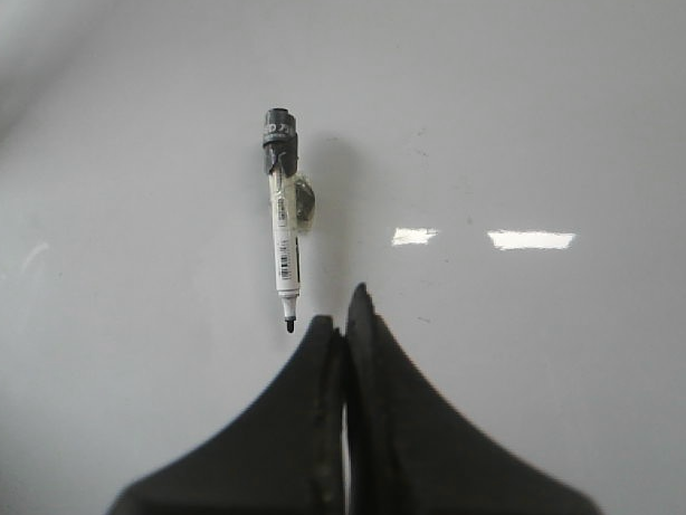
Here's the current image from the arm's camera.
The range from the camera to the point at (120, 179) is 36.8 cm.
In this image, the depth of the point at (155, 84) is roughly 37.2 cm.
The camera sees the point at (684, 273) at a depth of 34.7 cm.
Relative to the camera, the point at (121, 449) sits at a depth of 35.6 cm.
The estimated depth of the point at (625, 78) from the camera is 35.8 cm.
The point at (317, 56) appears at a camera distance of 37.0 cm.
